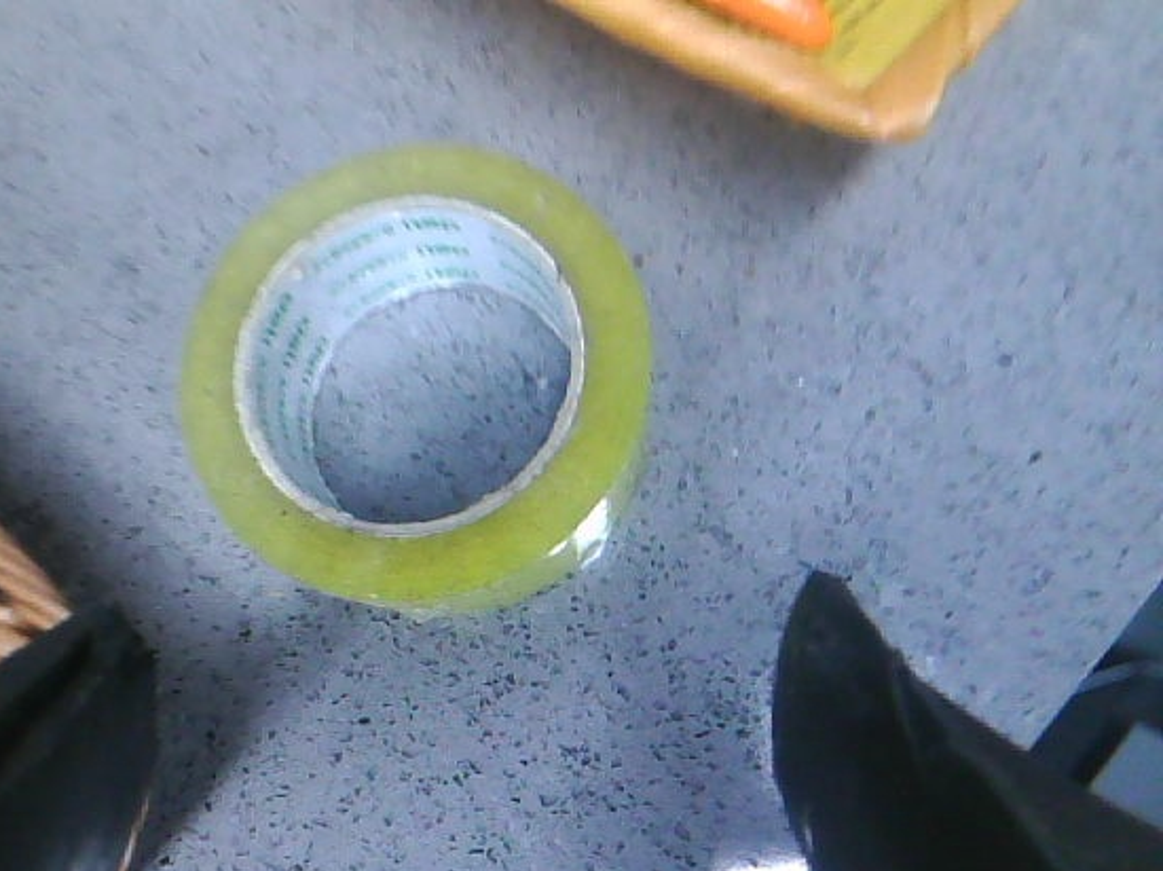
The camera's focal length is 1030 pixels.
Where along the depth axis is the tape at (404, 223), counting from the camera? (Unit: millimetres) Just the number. 254
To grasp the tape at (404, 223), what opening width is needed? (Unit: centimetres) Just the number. 10.8
